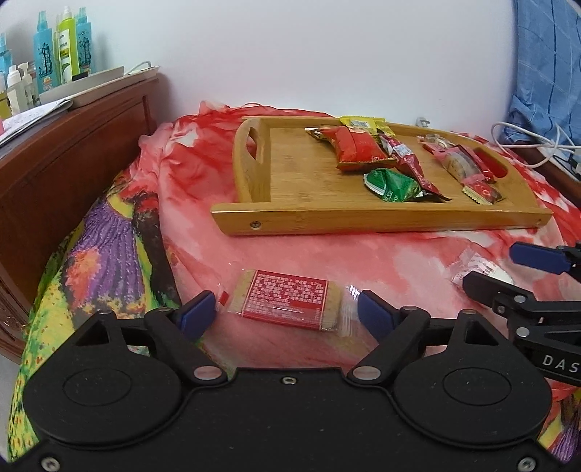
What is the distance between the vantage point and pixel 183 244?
8.04 inches

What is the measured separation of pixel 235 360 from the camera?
0.438ft

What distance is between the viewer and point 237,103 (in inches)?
22.60

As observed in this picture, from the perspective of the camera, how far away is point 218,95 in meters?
0.557

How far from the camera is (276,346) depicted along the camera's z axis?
14.1 cm

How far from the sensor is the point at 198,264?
0.188 m

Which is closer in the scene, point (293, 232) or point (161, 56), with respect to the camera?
point (293, 232)

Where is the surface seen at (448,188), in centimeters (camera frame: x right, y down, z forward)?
(18.1, -4.6, 26.7)

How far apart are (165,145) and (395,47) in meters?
0.543

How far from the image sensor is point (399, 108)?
59.2 centimetres

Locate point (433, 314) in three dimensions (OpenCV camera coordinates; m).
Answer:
(0.095, 0.056, 0.154)

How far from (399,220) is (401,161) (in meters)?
0.113

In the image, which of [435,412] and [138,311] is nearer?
[435,412]

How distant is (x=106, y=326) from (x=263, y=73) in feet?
1.957

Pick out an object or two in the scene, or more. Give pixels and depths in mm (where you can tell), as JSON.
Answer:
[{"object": "wooden tray", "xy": [309, 214], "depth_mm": 193}, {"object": "red label", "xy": [288, 304], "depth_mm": 157}, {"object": "brown wooden dresser", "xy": [73, 145], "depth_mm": 242}, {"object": "red packet", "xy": [354, 146], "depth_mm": 265}, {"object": "white cable", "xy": [526, 139]}]

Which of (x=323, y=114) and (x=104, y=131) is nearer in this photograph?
(x=104, y=131)

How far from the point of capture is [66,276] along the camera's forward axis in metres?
0.180

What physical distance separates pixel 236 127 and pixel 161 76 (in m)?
0.294
